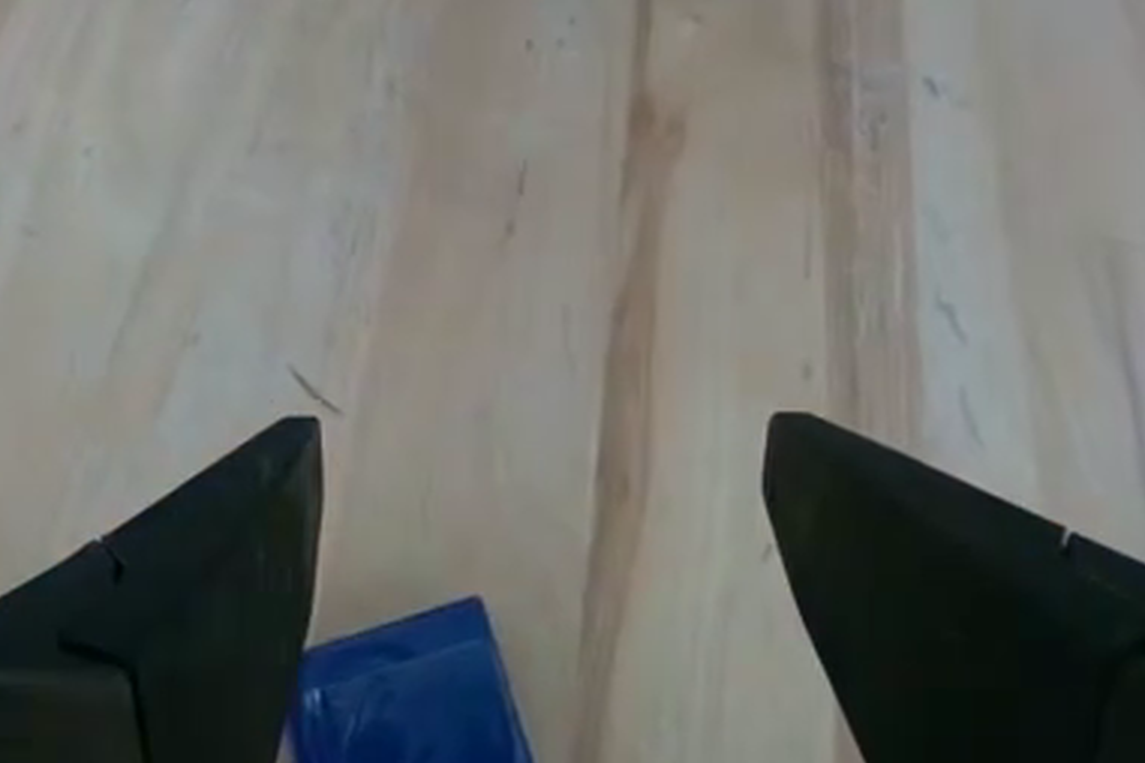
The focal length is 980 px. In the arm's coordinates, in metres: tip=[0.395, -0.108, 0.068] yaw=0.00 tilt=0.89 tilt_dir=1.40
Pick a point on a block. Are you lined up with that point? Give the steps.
Block: pixel (419, 704)
Spot straight below the gripper: (426, 585)
Error right in the picture ≈ -0.004 m
Error up in the picture ≈ -0.021 m
Picture right, in the arm's axes = (cos(yaw), sin(yaw)) = (cos(0.00), sin(0.00)) = (1.000, 0.000)
Picture up, in the arm's axes = (-sin(yaw), cos(yaw)) = (0.000, 1.000)
Move = error right × picture right + error up × picture up = -0.004 × (1.000, 0.000) + (-0.021) × (0.000, 1.000) = (-0.004, -0.021) m
Goal = tip + move = (0.395, -0.108) + (-0.004, -0.021) = (0.391, -0.129) m
Distance to move = √((-0.004)² + (-0.021)²) = 0.021 m
Lined up (within 0.02 m)? 0.021 ≥ 0.02, so no
